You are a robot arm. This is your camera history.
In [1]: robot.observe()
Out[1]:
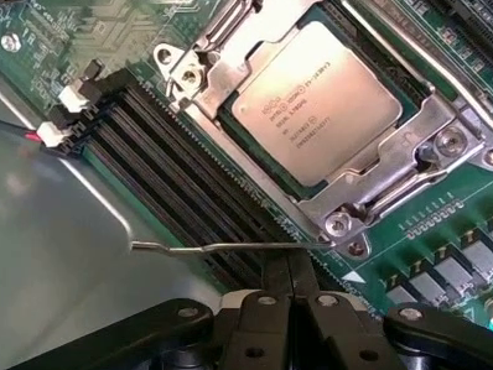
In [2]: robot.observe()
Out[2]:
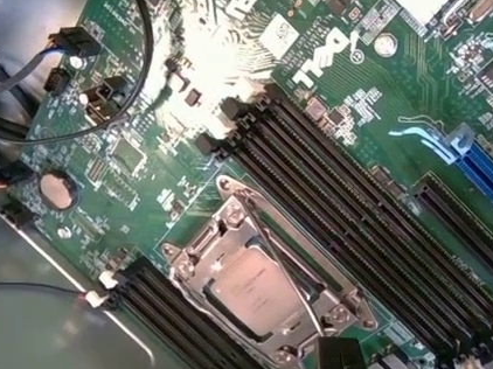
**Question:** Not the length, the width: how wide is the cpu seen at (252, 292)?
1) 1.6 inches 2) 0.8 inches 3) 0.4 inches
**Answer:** 1) 1.6 inches

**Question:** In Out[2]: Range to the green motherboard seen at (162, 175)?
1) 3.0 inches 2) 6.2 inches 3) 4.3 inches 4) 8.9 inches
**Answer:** 4) 8.9 inches

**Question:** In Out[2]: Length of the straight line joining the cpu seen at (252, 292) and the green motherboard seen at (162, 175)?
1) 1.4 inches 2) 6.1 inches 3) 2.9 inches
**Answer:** 3) 2.9 inches

